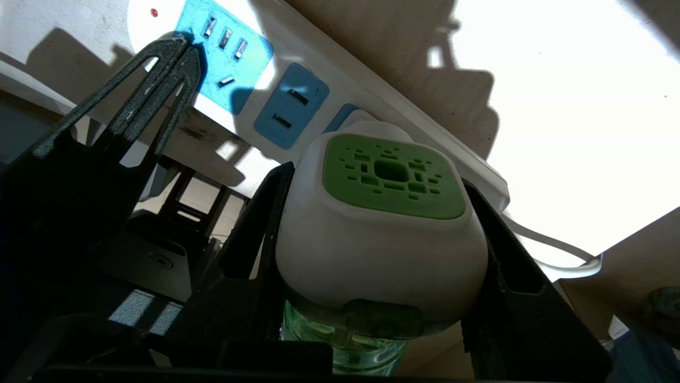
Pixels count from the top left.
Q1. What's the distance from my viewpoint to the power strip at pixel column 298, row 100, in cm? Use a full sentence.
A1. The power strip at pixel column 298, row 100 is at a depth of 13.5 centimeters.

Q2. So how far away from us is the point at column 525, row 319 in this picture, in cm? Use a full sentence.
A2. In this image, the depth of the point at column 525, row 319 is roughly 6.7 centimeters.

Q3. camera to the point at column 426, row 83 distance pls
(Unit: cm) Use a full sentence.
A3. The camera sees the point at column 426, row 83 at a depth of 17.2 centimeters.

